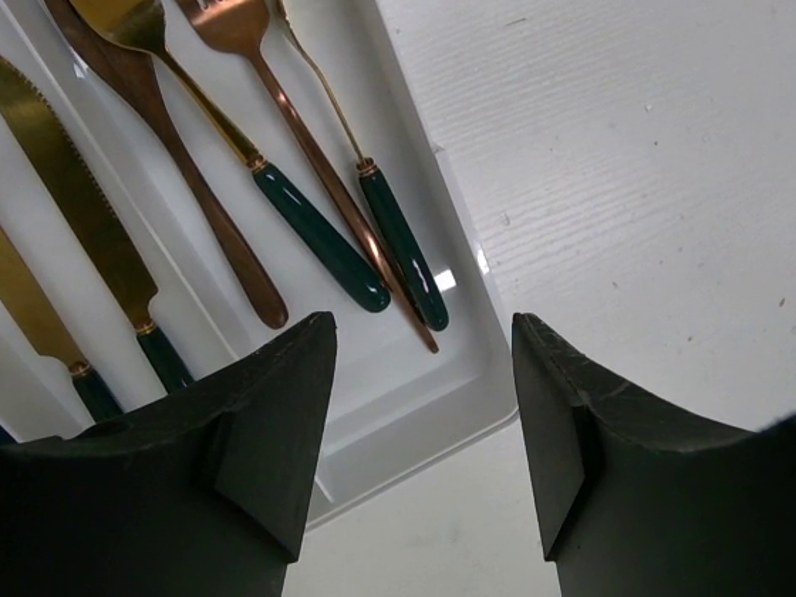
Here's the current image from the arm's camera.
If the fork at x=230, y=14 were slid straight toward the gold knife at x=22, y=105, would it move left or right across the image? Left.
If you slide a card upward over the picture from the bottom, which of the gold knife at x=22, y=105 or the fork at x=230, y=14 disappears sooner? The gold knife.
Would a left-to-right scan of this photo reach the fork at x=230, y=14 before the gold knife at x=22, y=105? No.
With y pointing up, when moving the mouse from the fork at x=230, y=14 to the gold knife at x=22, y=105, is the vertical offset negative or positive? Negative.
